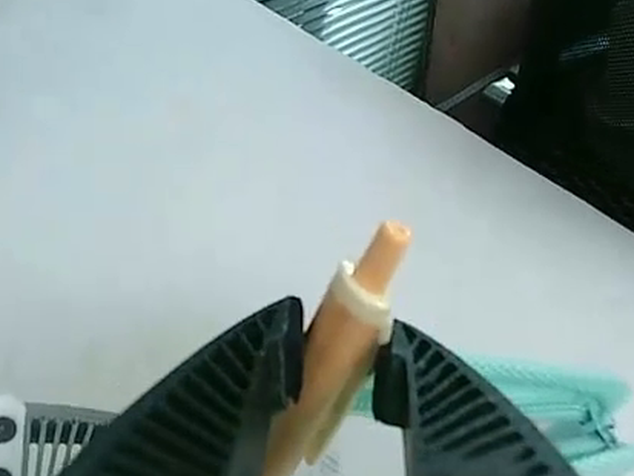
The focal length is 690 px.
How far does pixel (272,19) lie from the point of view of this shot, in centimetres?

~54.5 centimetres

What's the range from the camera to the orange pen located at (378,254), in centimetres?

~13.3 centimetres

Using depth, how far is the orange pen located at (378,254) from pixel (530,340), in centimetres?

~28.2 centimetres

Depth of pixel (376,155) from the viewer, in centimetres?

~46.4 centimetres

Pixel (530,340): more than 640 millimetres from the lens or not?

Nope

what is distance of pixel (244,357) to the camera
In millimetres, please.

~117 millimetres

